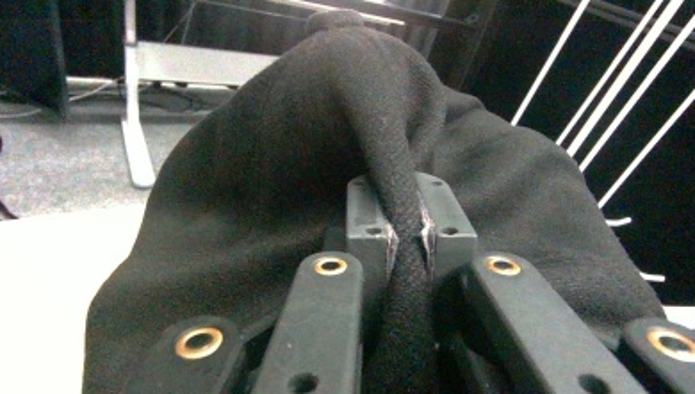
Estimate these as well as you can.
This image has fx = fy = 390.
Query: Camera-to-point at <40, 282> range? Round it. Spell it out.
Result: forty-one centimetres
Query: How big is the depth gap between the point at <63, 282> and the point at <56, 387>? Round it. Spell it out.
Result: eight centimetres
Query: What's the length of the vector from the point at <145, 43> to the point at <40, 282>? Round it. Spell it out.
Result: one hundred thirty-six centimetres
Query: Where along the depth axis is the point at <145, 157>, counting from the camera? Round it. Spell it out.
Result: one hundred fifty centimetres
